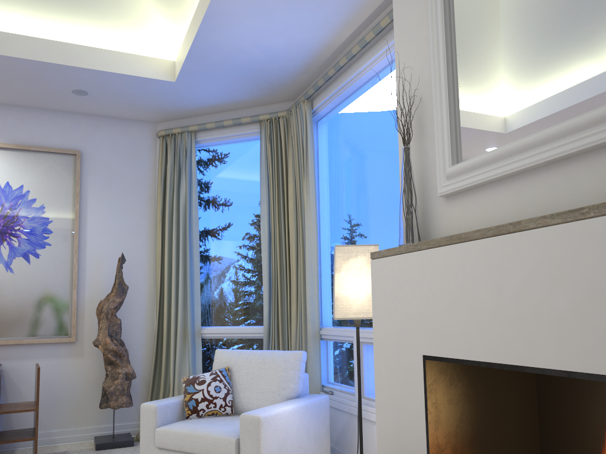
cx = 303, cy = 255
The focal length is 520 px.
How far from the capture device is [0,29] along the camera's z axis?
3284mm

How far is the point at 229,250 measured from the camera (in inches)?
161

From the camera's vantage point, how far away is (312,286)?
3.46 m

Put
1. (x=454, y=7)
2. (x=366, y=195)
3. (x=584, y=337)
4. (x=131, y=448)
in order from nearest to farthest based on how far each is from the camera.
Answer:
(x=584, y=337) < (x=454, y=7) < (x=366, y=195) < (x=131, y=448)

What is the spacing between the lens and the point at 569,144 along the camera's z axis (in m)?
1.24

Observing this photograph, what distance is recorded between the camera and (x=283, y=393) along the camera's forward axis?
284 cm

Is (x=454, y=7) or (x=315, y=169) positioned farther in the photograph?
(x=315, y=169)

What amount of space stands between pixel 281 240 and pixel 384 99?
52.9 inches

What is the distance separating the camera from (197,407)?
2855 mm

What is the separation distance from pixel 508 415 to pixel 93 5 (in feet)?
10.8

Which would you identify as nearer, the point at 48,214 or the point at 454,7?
the point at 454,7

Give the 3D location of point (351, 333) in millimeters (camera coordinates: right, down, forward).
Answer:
(280, 457, 3045)

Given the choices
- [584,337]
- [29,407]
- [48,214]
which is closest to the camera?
[584,337]

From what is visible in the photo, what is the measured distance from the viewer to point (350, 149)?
3275 mm

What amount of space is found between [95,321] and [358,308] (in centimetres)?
255

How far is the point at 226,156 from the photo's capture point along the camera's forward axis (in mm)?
4169

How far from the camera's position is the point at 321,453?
9.28 feet

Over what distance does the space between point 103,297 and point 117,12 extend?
203 cm

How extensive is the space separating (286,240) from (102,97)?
5.56ft

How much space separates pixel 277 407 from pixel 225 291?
1.63 meters

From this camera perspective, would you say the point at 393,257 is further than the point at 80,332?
No

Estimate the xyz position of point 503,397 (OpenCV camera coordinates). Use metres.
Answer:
(0.66, 0.47, 1.72)

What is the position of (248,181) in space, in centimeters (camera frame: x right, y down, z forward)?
(-43, -57, 408)
